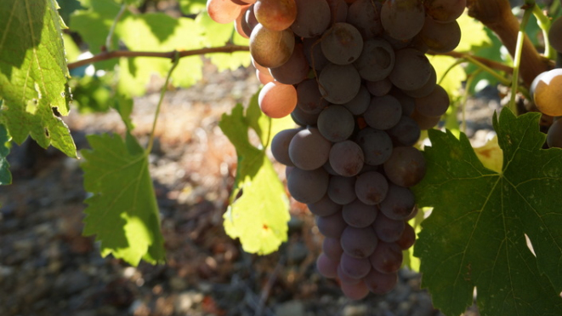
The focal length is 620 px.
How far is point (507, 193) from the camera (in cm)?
20.6
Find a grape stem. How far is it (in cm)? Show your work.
Position in the image: (156, 54)
Edge pixels: (69, 62), (247, 47)
Apparent span = √((247 - 69)² + (62 - 47)²) = 179 px
Physical span ≈ 8.4 cm
Distance from the camera = focal length × physical span / apparent span = 620 × 8.4 / 179 = 29.1 cm
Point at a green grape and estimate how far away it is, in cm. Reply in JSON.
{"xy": [557, 92], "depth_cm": 20.2}
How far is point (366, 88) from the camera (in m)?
0.206
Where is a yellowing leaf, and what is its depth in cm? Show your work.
Position in the image: (122, 199)
Edge pixels: (105, 135), (137, 264)
Apparent span = √((137 - 105)² + (264 - 135)²) = 133 px
Physical span ≈ 6.3 cm
Distance from the camera = focal length × physical span / apparent span = 620 × 6.3 / 133 = 29.4 cm
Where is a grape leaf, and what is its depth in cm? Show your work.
Position in the image: (255, 186)
Edge pixels: (240, 105), (263, 253)
Apparent span = √((263 - 240)² + (253 - 105)²) = 150 px
Physical span ≈ 6.7 cm
Distance from the camera = focal length × physical span / apparent span = 620 × 6.7 / 150 = 27.7 cm
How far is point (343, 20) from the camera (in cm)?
19.9
